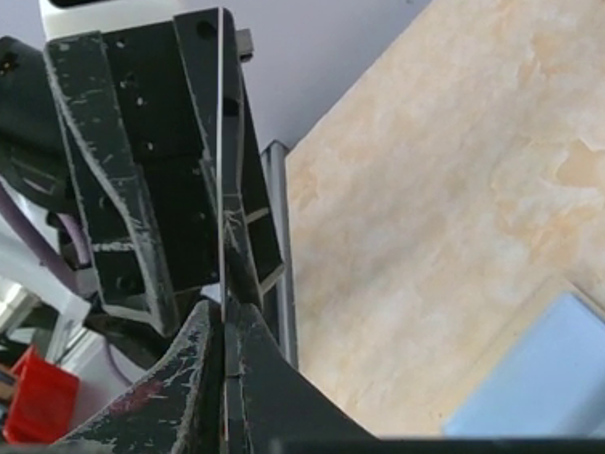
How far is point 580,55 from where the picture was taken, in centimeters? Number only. 44.8
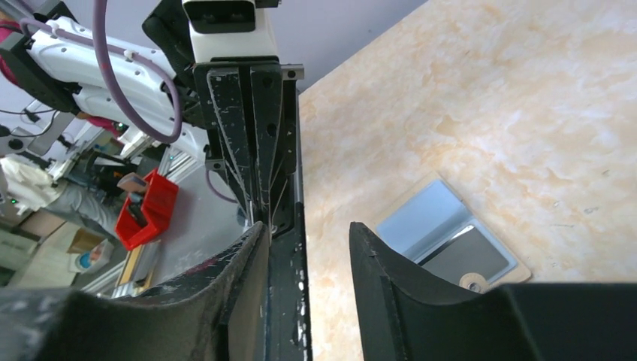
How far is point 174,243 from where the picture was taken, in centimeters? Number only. 72.4
